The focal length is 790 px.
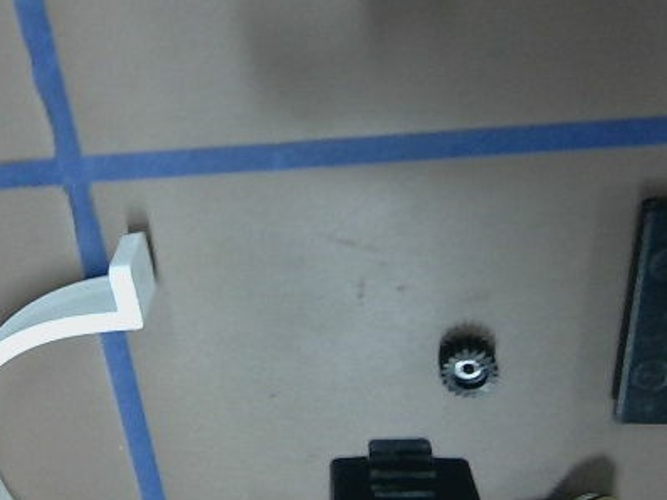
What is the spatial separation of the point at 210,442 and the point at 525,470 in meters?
0.13

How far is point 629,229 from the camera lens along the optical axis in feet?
0.89

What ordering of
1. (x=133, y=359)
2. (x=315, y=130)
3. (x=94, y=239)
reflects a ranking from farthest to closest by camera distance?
(x=133, y=359) → (x=94, y=239) → (x=315, y=130)

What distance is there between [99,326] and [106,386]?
0.173ft

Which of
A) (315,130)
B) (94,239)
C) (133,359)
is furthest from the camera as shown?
(133,359)

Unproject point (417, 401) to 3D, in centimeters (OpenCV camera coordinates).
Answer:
(3.3, 5.9, 30.9)

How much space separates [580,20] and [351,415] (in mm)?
170

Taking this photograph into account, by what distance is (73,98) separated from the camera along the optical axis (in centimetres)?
26.0

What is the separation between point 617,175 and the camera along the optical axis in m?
0.26

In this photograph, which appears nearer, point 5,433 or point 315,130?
point 315,130

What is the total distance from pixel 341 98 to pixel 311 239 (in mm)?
52

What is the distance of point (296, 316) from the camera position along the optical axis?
0.965ft

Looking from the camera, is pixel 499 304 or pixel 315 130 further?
pixel 499 304

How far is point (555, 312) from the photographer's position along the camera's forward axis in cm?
29.0

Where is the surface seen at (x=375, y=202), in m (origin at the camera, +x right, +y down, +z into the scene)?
(0.015, -0.017, 0.272)

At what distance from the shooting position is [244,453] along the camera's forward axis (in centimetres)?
32.4

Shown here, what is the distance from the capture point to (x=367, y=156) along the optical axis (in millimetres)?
265

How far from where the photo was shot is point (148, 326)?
299mm

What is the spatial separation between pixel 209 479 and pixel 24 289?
109mm

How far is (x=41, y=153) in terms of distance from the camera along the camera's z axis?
0.27 metres

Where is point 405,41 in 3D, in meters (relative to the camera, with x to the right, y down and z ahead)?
(0.023, -0.067, 0.248)

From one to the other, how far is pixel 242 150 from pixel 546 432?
16.4cm

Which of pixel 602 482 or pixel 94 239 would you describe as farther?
pixel 602 482
